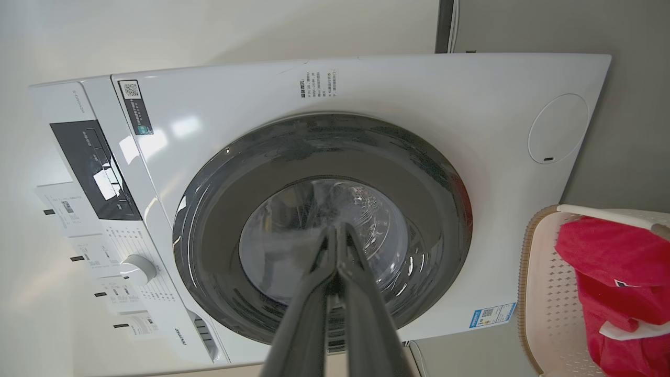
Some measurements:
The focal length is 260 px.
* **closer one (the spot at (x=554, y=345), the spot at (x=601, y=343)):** spot at (x=601, y=343)
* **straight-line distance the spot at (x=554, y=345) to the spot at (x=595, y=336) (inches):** 3.0
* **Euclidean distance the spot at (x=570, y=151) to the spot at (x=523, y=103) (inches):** 5.0
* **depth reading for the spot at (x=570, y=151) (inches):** 15.3
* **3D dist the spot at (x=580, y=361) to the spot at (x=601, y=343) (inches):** 2.6
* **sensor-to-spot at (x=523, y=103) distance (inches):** 13.7
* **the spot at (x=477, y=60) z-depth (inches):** 12.6
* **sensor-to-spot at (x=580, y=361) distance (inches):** 15.1
